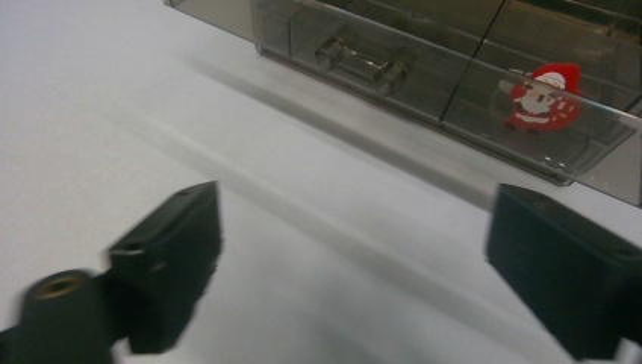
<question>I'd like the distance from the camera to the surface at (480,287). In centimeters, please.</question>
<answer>16.4 cm</answer>
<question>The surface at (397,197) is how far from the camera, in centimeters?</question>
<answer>19.1 cm</answer>
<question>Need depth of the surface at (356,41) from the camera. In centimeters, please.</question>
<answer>12.3 cm</answer>
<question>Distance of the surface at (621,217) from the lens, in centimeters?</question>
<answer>19.2 cm</answer>
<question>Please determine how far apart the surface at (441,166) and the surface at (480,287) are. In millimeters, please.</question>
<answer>76 mm</answer>
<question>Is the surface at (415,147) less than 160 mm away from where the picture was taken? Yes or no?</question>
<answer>no</answer>
